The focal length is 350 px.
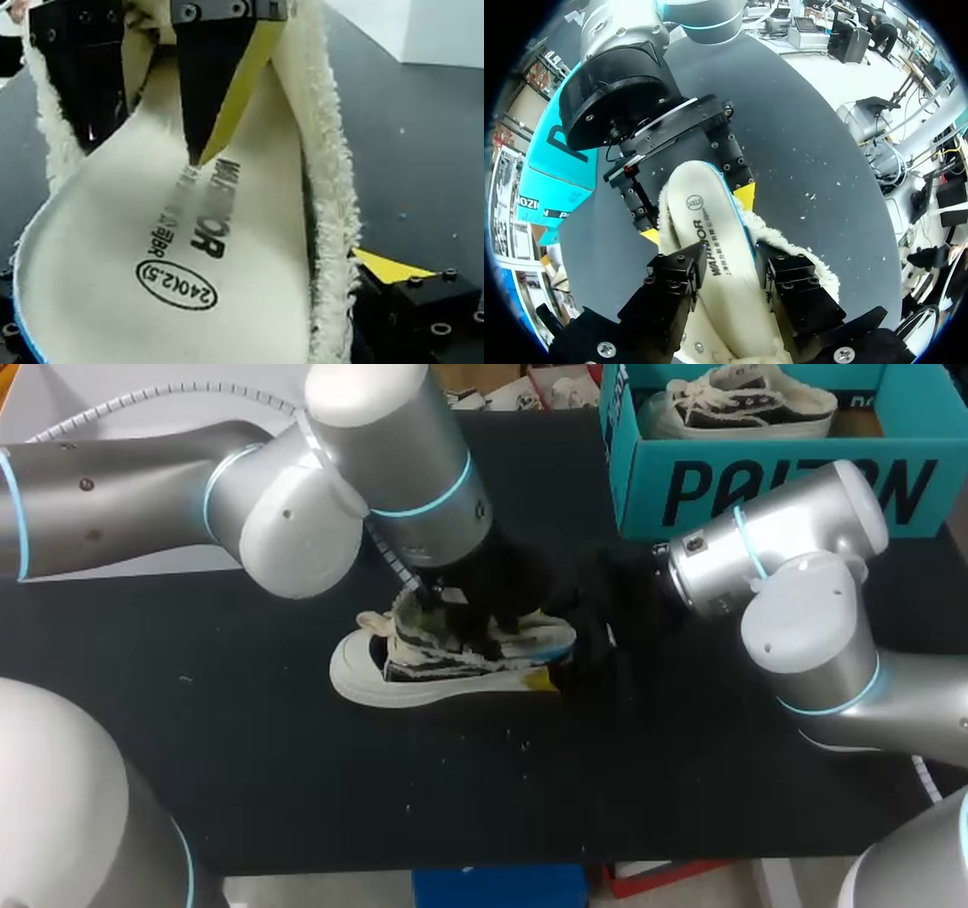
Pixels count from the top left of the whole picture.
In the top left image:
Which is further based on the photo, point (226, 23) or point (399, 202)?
point (399, 202)

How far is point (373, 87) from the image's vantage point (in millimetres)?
252

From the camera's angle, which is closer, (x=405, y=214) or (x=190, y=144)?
(x=190, y=144)

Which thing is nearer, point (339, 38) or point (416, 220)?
point (416, 220)

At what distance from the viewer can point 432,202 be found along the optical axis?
157 millimetres

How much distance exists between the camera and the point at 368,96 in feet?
0.792

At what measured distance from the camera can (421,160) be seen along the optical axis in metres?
0.184

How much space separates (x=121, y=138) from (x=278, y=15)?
0.202 feet

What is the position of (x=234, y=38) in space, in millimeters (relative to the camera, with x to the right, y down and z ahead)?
(-2, -32, 73)

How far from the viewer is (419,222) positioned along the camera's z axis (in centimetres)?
14.8

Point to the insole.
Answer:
[180, 289]

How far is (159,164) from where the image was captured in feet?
0.338

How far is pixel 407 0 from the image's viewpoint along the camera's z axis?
0.847 feet

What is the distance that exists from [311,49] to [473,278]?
0.118m

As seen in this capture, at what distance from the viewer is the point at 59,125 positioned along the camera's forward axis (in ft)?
0.318

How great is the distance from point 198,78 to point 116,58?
0.045 metres

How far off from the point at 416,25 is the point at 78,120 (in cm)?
30.4

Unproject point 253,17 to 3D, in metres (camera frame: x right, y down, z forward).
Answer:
(0.003, -0.036, 0.070)
